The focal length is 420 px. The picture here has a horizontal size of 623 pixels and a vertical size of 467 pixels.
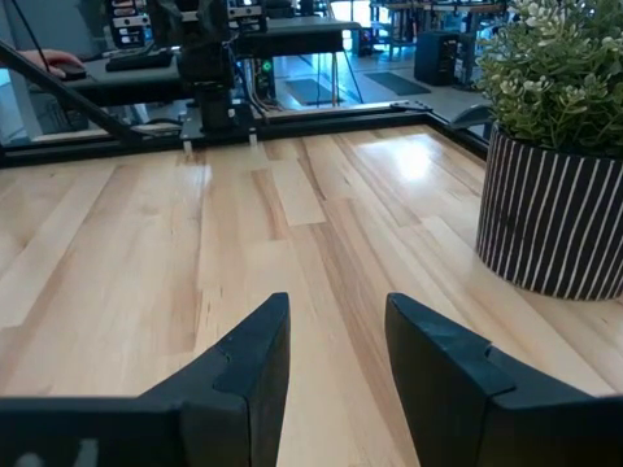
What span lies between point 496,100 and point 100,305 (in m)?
0.354

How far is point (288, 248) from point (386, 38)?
651.2 cm

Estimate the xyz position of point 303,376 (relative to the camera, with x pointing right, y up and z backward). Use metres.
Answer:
(-0.006, -0.094, -0.275)

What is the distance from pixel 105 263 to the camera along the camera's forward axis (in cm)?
40.3

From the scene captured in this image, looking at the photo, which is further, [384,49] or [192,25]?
[384,49]

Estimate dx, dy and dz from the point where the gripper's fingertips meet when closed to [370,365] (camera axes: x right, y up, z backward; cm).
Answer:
(3.1, -6.9, -17.4)

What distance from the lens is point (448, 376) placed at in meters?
0.071

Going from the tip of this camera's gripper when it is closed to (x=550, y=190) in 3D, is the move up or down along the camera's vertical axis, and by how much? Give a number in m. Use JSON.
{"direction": "up", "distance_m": 0.050}

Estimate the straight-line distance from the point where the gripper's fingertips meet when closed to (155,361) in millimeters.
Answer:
228

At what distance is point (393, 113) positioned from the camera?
2.521 ft

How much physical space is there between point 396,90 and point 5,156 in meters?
4.927

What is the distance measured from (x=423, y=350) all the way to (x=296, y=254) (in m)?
0.324

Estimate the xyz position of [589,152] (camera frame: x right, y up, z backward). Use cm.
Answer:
(18.5, 5.4, -28.1)

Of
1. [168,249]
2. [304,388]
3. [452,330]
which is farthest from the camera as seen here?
[168,249]

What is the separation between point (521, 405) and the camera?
0.054 m

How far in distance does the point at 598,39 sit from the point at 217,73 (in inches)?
21.06

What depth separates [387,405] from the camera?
256 millimetres

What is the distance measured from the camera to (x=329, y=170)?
58.7 cm

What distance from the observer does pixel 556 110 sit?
0.275 meters

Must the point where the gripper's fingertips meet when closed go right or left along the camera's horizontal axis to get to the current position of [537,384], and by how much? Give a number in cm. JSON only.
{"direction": "right", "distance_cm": 2.4}

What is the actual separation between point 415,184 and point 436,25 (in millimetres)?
5924

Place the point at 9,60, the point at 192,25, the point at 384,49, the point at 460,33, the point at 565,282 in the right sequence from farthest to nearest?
the point at 384,49, the point at 460,33, the point at 9,60, the point at 192,25, the point at 565,282

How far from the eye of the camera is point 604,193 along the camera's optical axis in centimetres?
28.3

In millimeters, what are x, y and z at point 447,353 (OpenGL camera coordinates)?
(23, -20, -72)

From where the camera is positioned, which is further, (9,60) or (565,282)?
(9,60)

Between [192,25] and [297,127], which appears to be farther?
[297,127]

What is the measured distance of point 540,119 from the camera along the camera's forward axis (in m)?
0.283
